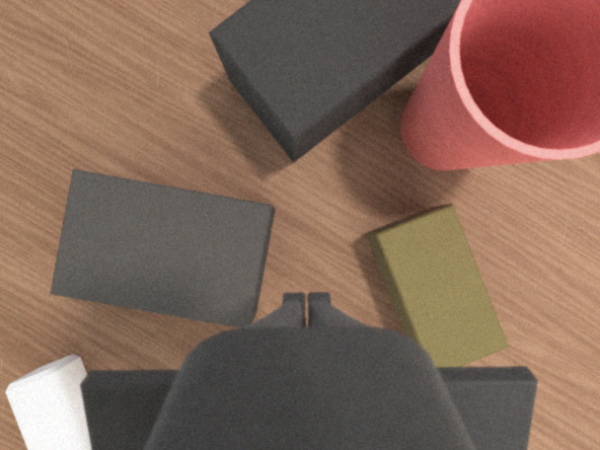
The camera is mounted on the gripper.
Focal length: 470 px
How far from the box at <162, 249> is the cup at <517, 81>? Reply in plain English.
The cup at <517, 81> and the box at <162, 249> sit about 181 millimeters from each other.
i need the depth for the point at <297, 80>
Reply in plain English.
The estimated depth of the point at <297, 80> from the camera is 193 millimeters.
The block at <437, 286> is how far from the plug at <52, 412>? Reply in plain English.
Taking depth into account, the plug at <52, 412> and the block at <437, 286> are 192 millimeters apart.
